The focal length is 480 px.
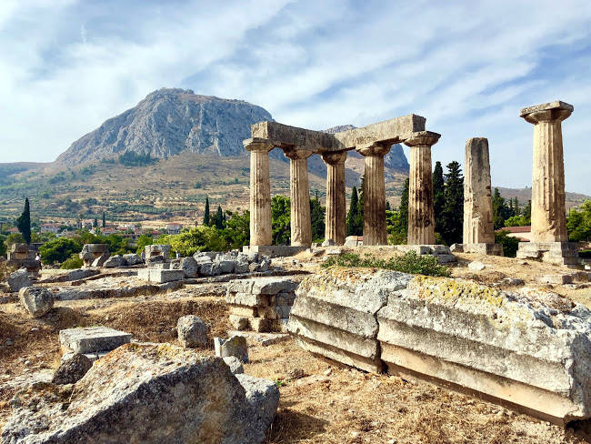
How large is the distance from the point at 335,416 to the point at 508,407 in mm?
1496

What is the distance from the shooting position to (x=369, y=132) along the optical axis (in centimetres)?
2330

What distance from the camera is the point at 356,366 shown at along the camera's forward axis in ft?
17.7

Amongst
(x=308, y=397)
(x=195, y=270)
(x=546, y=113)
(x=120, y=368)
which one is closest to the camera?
(x=120, y=368)

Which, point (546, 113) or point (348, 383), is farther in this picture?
point (546, 113)

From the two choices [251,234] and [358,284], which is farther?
[251,234]

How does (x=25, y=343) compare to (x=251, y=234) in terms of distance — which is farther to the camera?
(x=251, y=234)

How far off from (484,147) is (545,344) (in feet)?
63.4

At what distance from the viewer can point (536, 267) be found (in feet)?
59.7

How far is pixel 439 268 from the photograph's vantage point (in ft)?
50.8

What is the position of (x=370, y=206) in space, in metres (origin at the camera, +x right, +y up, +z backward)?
(3.78, 0.76, -24.03)

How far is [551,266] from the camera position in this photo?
18.8 m

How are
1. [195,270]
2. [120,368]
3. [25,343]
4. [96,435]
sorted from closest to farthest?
[96,435] → [120,368] → [25,343] → [195,270]

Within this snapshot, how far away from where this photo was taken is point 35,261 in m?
24.7

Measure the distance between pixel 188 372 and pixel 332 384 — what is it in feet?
7.25

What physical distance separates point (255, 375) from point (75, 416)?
3.28 m

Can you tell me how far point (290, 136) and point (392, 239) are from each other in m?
20.8

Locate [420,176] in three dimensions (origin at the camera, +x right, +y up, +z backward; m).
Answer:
(5.57, 2.01, -21.27)

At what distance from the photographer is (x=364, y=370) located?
5.34m

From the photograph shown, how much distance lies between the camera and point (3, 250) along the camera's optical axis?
62688 mm

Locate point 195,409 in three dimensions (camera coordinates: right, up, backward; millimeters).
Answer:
(-713, -1345, -3418)

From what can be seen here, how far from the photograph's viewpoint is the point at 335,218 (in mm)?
25719

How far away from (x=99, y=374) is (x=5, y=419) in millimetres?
2122
